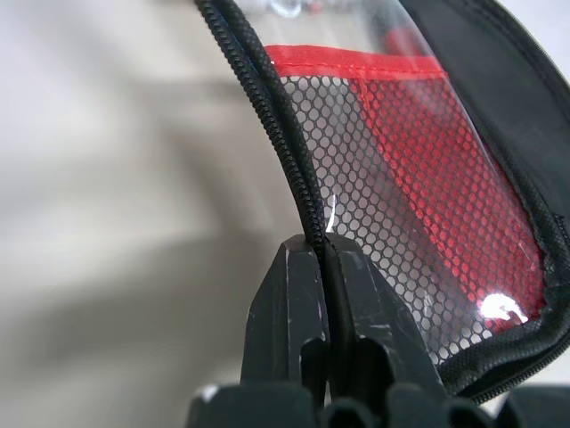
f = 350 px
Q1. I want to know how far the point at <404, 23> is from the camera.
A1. 0.160 m

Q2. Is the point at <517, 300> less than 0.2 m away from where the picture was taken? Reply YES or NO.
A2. YES

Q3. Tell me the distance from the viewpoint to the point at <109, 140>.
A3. 0.107 m

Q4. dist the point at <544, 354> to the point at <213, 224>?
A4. 0.114 m

